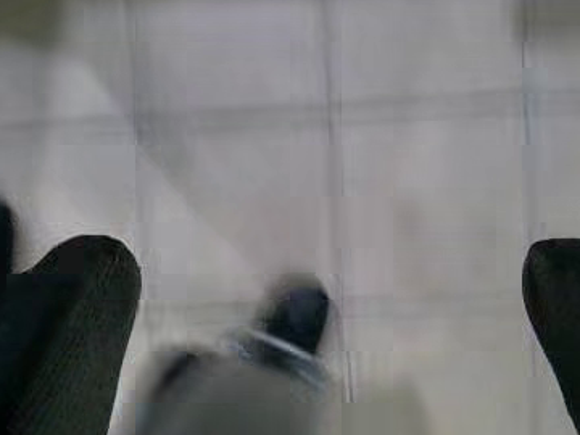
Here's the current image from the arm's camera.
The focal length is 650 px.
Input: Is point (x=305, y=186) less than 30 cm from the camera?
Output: No.
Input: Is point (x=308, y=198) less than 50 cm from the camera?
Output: No.
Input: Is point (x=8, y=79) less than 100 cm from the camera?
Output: Yes.
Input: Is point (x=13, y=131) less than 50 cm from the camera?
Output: No.
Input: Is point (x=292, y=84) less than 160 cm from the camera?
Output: Yes.
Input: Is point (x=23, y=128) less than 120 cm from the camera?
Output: Yes.
